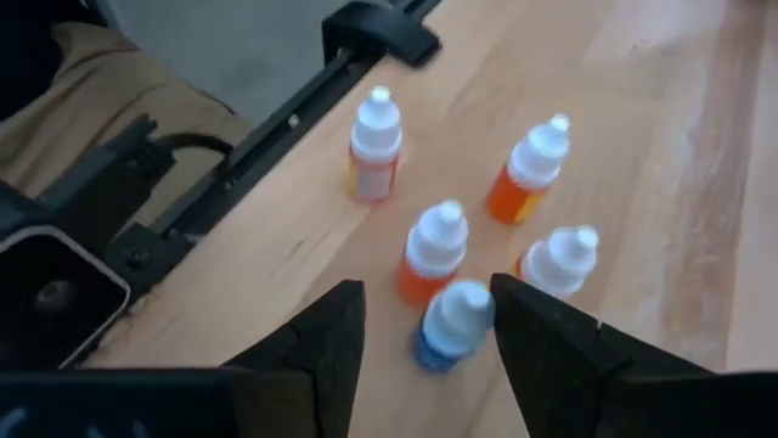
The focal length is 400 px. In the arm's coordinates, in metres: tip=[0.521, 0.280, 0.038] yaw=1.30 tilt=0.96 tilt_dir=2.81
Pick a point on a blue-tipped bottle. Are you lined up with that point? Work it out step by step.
Blue-tipped bottle: pixel (457, 321)
Spot straight below the gripper: (414, 324)
Error right in the picture ~ 0.005 m
Error up in the picture ~ -0.011 m
Picture right, in the arm's axes = (cos(yaw), sin(yaw)) = (cos(1.30), sin(1.30)) = (0.267, 0.964)
Picture up, in the arm's axes = (-sin(yaw), cos(yaw)) = (-0.964, 0.267)
Move = error right * picture right + error up * picture up = 0.005 * (0.267, 0.964) + (-0.011) * (-0.964, 0.267) = (0.012, 0.002) m
Goal = tip + move = (0.521, 0.280) + (0.012, 0.002) = (0.533, 0.282) m
Length of the move = sqrt(0.012**2 + 0.002**2) = 0.012 m
Lined up (within 0.02 m)? 0.012 < 0.02, so yes
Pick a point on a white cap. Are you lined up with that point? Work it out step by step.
White cap: pixel (561, 260)
Spot straight below the gripper: (414, 324)
Error right in the picture ~ 0.035 m
Error up in the picture ~ 0.007 m
Picture right, in the arm's axes = (cos(yaw), sin(yaw)) = (cos(1.30), sin(1.30)) = (0.267, 0.964)
Picture up, in the arm's axes = (-sin(yaw), cos(yaw)) = (-0.964, 0.267)
Move = error right * picture right + error up * picture up = 0.035 * (0.267, 0.964) + 0.007 * (-0.964, 0.267) = (0.003, 0.036) m
Goal = tip + move = (0.521, 0.280) + (0.003, 0.036) = (0.524, 0.316) m
Length of the move = sqrt(0.003**2 + 0.036**2) = 0.036 m
Lined up (within 0.02 m)? 0.036 >= 0.02, so no
